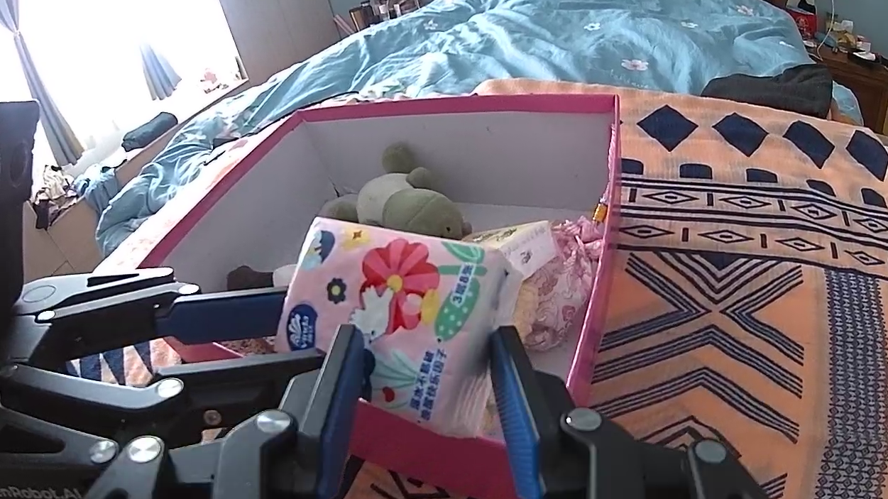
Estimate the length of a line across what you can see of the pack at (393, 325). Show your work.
True span ≈ 5.1 cm
Endpoints: (374, 403), (417, 233)
Span in pixels = √((417 − 374)² + (403 − 233)²) = 175 px
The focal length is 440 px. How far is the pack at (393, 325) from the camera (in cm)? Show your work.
Distance from the camera = focal length × true span / span in pixels = 440 × 5.1 / 175 = 12.8 cm
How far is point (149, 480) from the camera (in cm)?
5.5
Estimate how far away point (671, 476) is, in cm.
6.1
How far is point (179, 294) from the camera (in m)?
0.143
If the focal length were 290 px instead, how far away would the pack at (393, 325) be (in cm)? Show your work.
Distance from the camera = focal length × true span / span in pixels = 290 × 5.1 / 175 = 8.5 cm
